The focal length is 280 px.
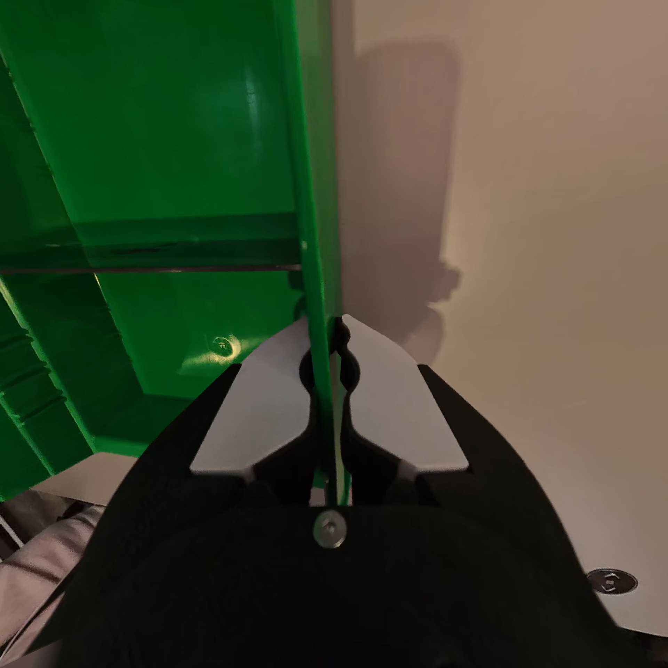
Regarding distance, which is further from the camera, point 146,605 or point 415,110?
point 415,110

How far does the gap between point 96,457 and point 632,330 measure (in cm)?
48.6

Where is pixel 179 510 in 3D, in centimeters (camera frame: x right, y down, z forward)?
(-3.1, 3.6, 5.7)

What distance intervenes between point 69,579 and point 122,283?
0.47 meters

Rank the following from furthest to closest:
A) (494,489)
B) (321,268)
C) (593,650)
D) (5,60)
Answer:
(5,60), (321,268), (494,489), (593,650)

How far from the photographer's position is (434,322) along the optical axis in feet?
0.56

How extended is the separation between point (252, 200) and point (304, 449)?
5.45 inches

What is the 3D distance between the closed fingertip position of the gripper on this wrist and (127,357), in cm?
18.2

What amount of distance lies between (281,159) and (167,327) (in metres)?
0.14

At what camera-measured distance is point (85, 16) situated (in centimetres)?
13.7

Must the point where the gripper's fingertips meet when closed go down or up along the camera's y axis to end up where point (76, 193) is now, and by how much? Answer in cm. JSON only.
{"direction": "up", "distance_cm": 8.1}

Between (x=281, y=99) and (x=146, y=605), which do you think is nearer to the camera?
(x=146, y=605)

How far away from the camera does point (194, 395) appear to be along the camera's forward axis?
22.6cm

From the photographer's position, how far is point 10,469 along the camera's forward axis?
0.553 ft

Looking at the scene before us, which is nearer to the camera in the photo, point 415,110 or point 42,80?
point 415,110

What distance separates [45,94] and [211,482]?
0.23 metres

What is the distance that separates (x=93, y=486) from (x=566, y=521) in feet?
1.65

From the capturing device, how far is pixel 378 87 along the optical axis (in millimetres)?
128

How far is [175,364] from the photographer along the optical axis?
0.22m

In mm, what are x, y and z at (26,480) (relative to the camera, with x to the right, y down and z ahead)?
(-192, 92, 175)

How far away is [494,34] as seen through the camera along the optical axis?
0.372ft

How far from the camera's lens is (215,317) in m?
0.19

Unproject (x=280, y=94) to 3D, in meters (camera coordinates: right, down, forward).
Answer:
(-0.025, -0.114, 0.133)

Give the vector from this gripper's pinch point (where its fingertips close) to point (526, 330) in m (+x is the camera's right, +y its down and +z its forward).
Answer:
(0.111, 0.005, 0.014)

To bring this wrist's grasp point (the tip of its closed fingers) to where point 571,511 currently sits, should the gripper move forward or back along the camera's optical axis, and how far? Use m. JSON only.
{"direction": "forward", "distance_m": 0.062}

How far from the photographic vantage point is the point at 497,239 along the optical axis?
5.68 inches

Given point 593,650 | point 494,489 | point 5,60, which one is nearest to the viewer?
point 593,650
